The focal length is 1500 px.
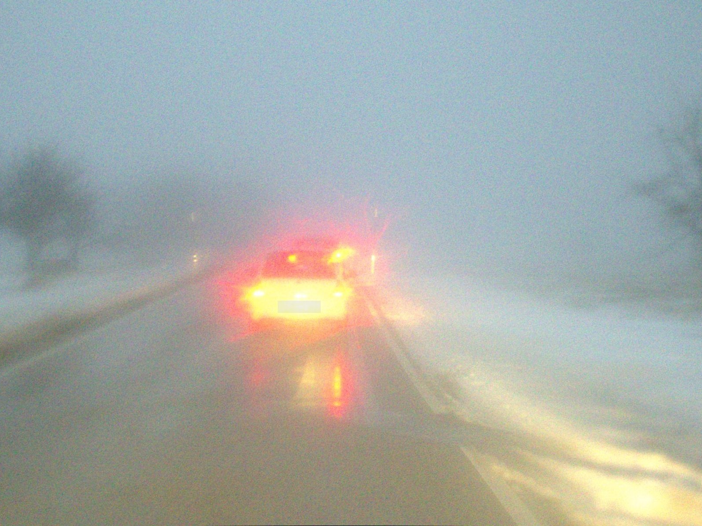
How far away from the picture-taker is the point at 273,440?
11.4 m

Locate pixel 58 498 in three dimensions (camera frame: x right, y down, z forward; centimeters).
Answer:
(-170, 136, 869)

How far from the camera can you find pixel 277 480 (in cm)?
939

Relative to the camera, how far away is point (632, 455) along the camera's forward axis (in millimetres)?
9927

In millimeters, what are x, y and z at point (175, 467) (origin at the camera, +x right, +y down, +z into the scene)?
(-1165, 1350, 9987)

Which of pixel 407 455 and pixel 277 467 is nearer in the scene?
pixel 277 467

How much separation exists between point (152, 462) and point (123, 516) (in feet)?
6.21

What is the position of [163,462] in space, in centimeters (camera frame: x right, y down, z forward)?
(-126, 133, 1011)

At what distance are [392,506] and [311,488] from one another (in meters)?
0.67

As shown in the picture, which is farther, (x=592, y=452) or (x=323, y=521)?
(x=592, y=452)

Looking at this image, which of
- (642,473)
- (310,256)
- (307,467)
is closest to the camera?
(642,473)

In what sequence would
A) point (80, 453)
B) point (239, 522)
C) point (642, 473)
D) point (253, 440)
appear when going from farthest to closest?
point (253, 440) > point (80, 453) > point (642, 473) > point (239, 522)

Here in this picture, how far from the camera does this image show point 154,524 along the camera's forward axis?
8.07 meters

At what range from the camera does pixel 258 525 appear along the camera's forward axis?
8013mm

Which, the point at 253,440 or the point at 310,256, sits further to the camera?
the point at 310,256

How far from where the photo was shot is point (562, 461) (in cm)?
1009

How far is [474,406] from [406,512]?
5712 mm

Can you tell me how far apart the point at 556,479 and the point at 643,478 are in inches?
36.3

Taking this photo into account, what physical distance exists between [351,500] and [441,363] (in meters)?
10.3

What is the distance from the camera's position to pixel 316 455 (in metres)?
10.6

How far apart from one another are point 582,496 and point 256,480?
2.06 m

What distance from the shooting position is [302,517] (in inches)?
323

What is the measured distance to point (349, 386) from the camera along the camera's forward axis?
78.0 ft
